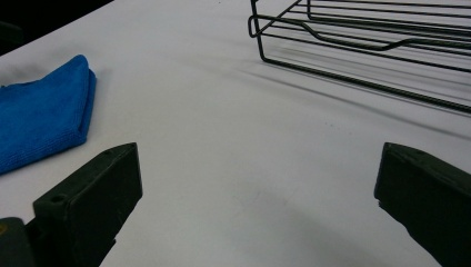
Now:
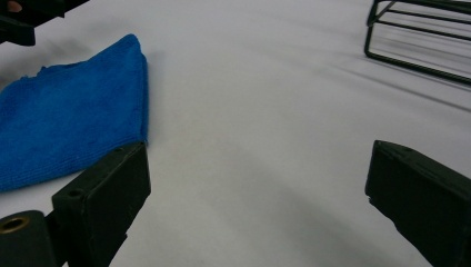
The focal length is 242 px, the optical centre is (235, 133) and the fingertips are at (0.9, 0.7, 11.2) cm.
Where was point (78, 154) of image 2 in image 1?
[23, 149]
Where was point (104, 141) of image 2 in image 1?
[47, 138]
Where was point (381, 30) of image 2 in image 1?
[277, 41]
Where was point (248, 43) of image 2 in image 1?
[178, 57]
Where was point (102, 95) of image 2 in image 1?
[52, 104]
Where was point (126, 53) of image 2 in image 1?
[75, 70]
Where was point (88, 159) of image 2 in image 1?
[32, 153]
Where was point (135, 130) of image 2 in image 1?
[72, 127]
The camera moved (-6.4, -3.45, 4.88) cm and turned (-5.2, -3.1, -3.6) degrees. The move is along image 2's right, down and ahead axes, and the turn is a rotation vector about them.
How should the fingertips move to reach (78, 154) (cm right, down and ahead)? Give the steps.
In image 1: (23, 149)
Lens distortion: small
Without the rotation = (23, 149) rotated by (5.2, 3.1, 3.6) degrees = (45, 114)
Parallax in y = 114 - 154 = -40 px
Pixels from centre = 114 - 133 = -19 px
Depth = (focal length * move down - pixels from centre * move ahead) / parallax = (242 * (-3.45) - (-19) * 4.88) / (-40) = (-834.9 - (-92.72)) / (-40) = -742.18 / (-40) = 18.6 cm
Right of the camera = (x - centre x) * depth / focal length = (78 - 235) * 18.6 / 242 = -12.1 cm
Down from the camera = (y - centre y) * depth / focal length = (154 - 133) * 18.6 / 242 = 1.6 cm
From the fingertips = (right, down, depth) - fingertips = (-12.1, 1.6, 18.6) - (0.9, 0.7, 11.2) = (-13.0, 0.9, 7.4) cm
Between the fingers? no
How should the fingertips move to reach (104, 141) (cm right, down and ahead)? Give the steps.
In image 1: (47, 138)
Lens distortion: small
Without the rotation = (47, 138) rotated by (5.2, 3.1, 3.6) degrees = (67, 105)
Parallax in x = 67 - 104 = -37 px
Pixels from centre = 67 - 235 = -168 px
Depth = (focal length * move right - pixels from centre * move ahead) / parallax = (242 * (-6.4) - (-168) * 4.88) / (-37) = (-1548.8 - (-819.84)) / (-37) = -728.96 / (-37) = 19.7 cm
Right of the camera = (x - centre x) * depth / focal length = (104 - 235) * 19.7 / 242 = -10.7 cm
Down from the camera = (y - centre y) * depth / focal length = (141 - 133) * 19.7 / 242 = 0.7 cm
From the fingertips = (right, down, depth) - fingertips = (-10.7, 0.7, 19.7) - (0.9, 0.7, 11.2) = (-11.6, 0.0, 8.5) cm
Between the fingers? no
